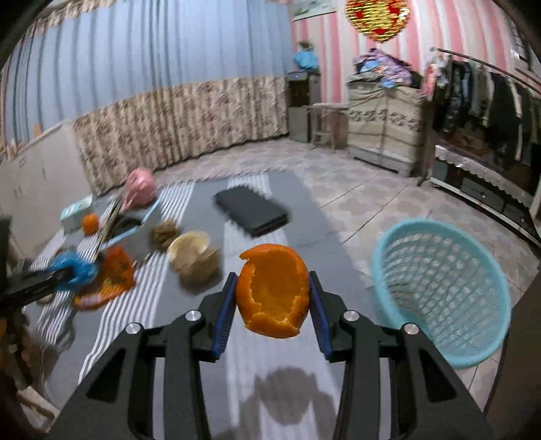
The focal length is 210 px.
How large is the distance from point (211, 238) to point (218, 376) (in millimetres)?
214

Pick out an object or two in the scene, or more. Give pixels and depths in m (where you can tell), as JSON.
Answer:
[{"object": "hollow orange peel", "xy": [274, 294], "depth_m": 0.101}, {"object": "round turquoise mesh basket", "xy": [439, 290]}]

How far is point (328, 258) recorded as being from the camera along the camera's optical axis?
272 mm

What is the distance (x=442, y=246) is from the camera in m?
0.282

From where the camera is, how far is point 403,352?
0.173 feet

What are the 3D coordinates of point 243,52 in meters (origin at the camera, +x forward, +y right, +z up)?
(2.043, -0.367, 2.217)

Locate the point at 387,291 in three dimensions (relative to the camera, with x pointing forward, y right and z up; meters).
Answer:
(0.189, 0.123, -0.074)

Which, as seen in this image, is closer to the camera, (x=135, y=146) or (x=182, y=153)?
(x=135, y=146)

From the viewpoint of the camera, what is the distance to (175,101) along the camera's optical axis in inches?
75.81

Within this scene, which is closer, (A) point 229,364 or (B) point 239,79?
(A) point 229,364

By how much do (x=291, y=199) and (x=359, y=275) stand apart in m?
0.216

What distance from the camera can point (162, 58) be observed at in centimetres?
153.5

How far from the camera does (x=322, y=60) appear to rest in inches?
85.99

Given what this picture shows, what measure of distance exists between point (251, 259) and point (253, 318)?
3.2 centimetres

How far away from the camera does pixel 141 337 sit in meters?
0.058

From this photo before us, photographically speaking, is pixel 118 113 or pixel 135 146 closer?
pixel 118 113

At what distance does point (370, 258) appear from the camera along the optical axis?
916 millimetres

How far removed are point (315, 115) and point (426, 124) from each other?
4.751ft
